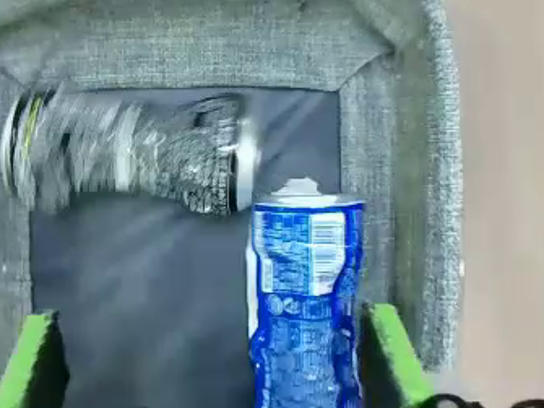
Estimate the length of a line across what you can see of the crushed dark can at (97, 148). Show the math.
Physical span ~ 13.1 cm
Edge pixels: (0, 148), (258, 150)
Span in pixels = sqrt((258 - 0)**2 + (150 - 148)**2) = 258 px
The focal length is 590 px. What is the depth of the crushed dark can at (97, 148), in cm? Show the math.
Distance = focal length * physical span / span in pixels = 590 * 13.1 / 258 = 30.0 cm
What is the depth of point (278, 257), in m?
0.238
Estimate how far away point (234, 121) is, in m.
0.276
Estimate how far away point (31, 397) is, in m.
0.109
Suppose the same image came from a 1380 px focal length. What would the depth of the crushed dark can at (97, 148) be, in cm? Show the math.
Distance = focal length * physical span / span in pixels = 1380 * 13.1 / 258 = 70.1 cm
